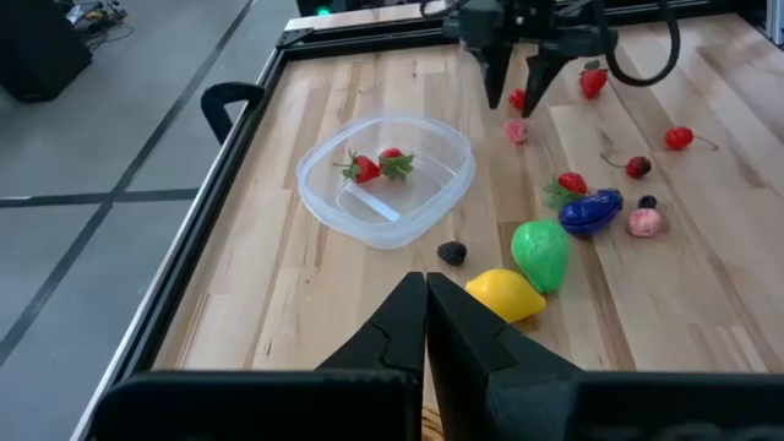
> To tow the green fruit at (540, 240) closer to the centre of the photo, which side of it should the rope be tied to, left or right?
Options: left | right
left
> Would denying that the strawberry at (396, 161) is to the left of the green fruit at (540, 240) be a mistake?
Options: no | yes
yes
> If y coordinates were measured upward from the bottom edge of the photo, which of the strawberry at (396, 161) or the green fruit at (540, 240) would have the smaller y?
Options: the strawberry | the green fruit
the green fruit
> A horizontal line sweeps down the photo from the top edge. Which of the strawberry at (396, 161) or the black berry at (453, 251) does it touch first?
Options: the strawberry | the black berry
the strawberry
